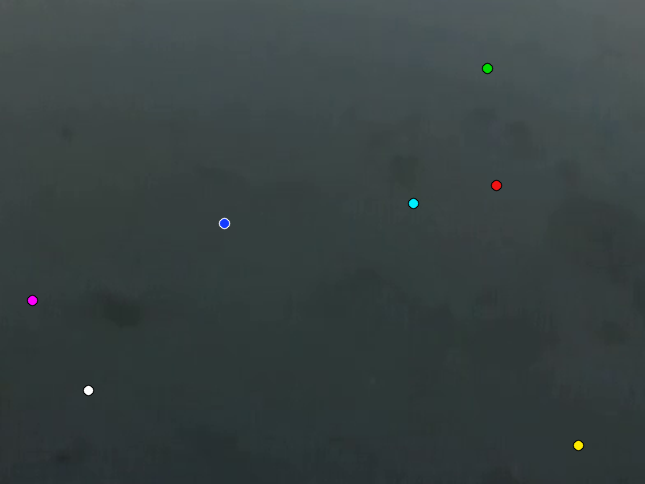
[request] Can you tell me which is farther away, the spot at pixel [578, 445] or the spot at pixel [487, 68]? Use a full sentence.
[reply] Measured from the camera, the farther of the spot at pixel [578, 445] and the spot at pixel [487, 68] is the spot at pixel [487, 68].
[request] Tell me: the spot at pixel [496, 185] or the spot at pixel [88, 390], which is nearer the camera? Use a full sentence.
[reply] Between the spot at pixel [496, 185] and the spot at pixel [88, 390], the one closer to the camera is the spot at pixel [88, 390].
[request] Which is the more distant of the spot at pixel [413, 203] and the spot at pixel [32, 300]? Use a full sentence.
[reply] For the spot at pixel [413, 203] versus the spot at pixel [32, 300], the deeper object is the spot at pixel [413, 203].
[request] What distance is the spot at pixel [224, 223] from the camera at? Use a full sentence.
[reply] The camera's distance to the spot at pixel [224, 223] comes out to 38.4 centimeters.
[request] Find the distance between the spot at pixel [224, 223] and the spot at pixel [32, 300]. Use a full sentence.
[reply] The estimated distance from the spot at pixel [32, 300] to the spot at pixel [224, 223] is 8.2 centimeters.
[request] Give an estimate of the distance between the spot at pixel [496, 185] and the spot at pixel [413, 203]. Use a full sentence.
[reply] The estimated distance from the spot at pixel [413, 203] to the spot at pixel [496, 185] is 3.8 centimeters.
